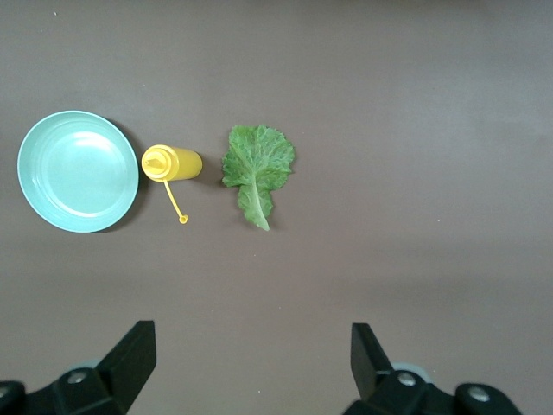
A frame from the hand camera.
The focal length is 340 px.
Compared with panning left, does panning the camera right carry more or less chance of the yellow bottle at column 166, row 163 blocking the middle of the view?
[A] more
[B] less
B
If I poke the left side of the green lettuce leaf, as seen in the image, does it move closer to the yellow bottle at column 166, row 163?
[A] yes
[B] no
B
